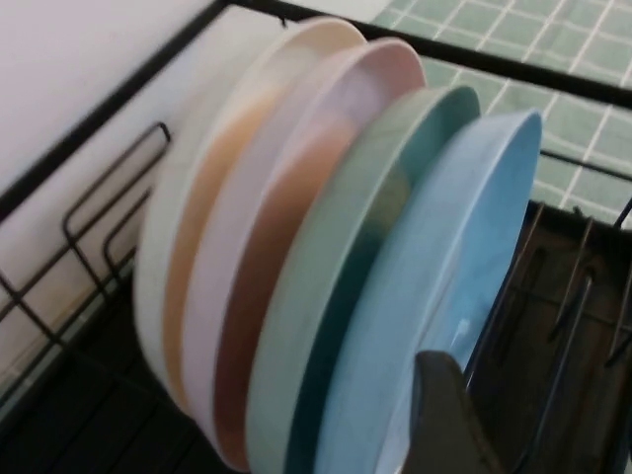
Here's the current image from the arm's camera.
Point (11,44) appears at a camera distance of 30 centimeters.
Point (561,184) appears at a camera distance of 50 centimeters.
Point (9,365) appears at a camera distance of 38 centimeters.
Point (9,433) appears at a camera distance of 36 centimeters.
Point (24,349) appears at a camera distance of 38 centimeters.
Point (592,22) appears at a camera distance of 60 centimeters.
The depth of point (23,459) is 35 centimeters.
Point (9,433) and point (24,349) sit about 5 centimeters from each other.
